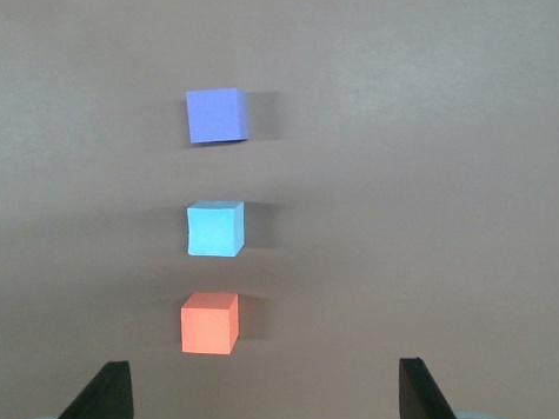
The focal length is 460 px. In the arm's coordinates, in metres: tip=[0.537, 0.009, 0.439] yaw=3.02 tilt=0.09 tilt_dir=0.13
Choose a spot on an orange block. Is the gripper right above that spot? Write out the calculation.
Orange block: at (207, 312)
Spot straight below the gripper: (313, 201)
Offset right in the image: about -0.132 m
Offset up in the image: about -0.132 m
Image right, in the arm's axes = (cos(yaw), sin(yaw)) = (cos(3.02), sin(3.02)) = (-0.993, 0.121)
Image up, in the arm's axes = (-sin(yaw), cos(yaw)) = (-0.121, -0.993)
Move = offset right * image right + offset up * image up = -0.132 * (-0.993, 0.121) + (-0.132) * (-0.121, -0.993) = (0.147, 0.115) m
Goal = tip + move = (0.537, 0.009) + (0.147, 0.115) = (0.684, 0.124) m
Length of the move = sqrt(0.147^2 + 0.115^2) = 0.187 m
Lined up (within 0.02 m)? 0.187 >= 0.02, so no
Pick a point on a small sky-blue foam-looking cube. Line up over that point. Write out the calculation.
Small sky-blue foam-looking cube: at (215, 220)
Spot straight below the gripper: (313, 201)
Offset right in the image: about -0.113 m
Offset up in the image: about -0.014 m
Image right, in the arm's axes = (cos(yaw), sin(yaw)) = (cos(3.02), sin(3.02)) = (-0.993, 0.121)
Image up, in the arm's axes = (-sin(yaw), cos(yaw)) = (-0.121, -0.993)
Move = offset right * image right + offset up * image up = -0.113 * (-0.993, 0.121) + (-0.014) * (-0.121, -0.993) = (0.114, 0.000) m
Goal = tip + move = (0.537, 0.009) + (0.114, 0.000) = (0.651, 0.009) m
Length of the move = sqrt(0.114^2 + 0.000^2) = 0.114 m
Lined up to begin with (within 0.02 m)? 0.114 >= 0.02, so no
